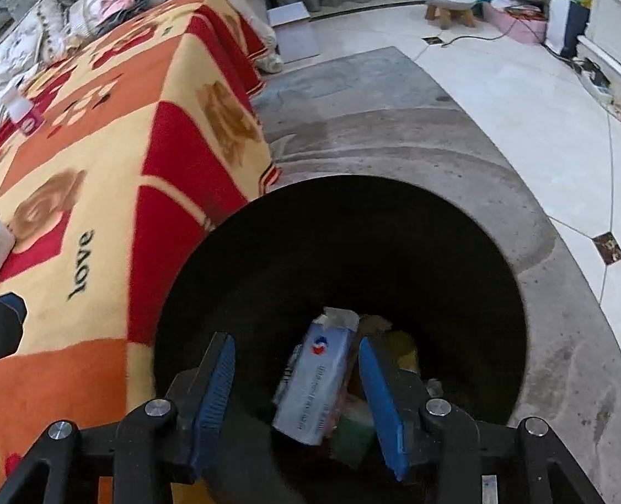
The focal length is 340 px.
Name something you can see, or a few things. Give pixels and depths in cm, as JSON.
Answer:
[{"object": "black round trash bin", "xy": [498, 263], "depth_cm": 16.4}, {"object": "grey rug", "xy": [399, 114], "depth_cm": 96.4}, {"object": "blue-and-white medicine box", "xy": [316, 378], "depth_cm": 27.4}, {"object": "small bottle", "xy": [24, 111], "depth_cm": 40.0}]

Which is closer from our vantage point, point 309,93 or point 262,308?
point 262,308

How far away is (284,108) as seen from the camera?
3.597ft

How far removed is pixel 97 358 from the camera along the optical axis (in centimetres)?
16.7

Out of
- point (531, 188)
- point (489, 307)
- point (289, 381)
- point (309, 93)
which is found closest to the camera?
point (489, 307)

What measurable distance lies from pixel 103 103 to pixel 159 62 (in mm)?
100

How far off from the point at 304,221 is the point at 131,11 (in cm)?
141.1

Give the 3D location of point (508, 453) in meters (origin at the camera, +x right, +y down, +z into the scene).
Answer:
(0.050, 0.049, 0.063)

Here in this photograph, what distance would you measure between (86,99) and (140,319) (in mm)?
439

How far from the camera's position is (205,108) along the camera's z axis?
0.41m

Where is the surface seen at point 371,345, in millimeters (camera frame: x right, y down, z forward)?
(21, 31, 111)

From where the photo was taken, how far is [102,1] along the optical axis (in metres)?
0.97

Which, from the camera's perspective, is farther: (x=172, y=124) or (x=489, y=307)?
(x=172, y=124)

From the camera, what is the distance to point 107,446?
6.1cm

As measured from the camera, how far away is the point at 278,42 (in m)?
1.22

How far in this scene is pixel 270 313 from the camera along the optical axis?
278 mm

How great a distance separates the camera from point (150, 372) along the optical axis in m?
0.17

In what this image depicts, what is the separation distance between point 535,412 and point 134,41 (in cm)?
107.6
